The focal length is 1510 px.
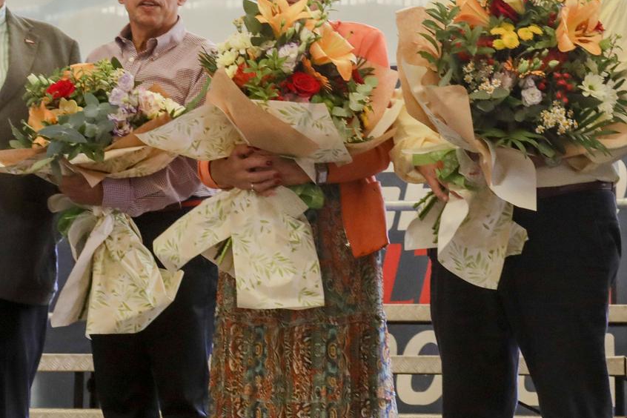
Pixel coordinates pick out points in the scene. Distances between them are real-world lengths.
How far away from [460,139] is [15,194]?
1.22 metres

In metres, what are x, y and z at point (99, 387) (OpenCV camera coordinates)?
(-0.52, 0.43, 3.66)

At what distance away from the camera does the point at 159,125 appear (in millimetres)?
3420

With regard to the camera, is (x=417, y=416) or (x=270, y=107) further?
(x=417, y=416)

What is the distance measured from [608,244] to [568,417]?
1.20 feet

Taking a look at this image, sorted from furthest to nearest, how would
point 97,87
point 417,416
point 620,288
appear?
1. point 620,288
2. point 417,416
3. point 97,87

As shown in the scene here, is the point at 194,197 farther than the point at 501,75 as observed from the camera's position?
Yes

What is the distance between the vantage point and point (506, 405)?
321 cm

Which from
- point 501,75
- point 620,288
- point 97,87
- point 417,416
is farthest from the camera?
point 620,288

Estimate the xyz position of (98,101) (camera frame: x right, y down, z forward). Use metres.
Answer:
(-0.50, -0.25, 3.48)

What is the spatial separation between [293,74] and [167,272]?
64 cm

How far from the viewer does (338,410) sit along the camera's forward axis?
3.27 m

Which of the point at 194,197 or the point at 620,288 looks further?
the point at 620,288

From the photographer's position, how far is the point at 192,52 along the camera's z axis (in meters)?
3.70

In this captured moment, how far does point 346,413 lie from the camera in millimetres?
3279

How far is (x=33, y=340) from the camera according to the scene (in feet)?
12.3

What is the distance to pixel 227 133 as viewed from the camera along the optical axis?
3.26m

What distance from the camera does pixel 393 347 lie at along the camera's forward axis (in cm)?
642

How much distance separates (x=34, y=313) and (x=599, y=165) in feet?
4.81

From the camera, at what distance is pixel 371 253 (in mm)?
3325

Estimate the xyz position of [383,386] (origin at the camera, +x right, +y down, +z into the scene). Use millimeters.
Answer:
(154, 391, 3340)

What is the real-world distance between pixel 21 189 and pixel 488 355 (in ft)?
4.10

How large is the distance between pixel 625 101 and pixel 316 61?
634 mm
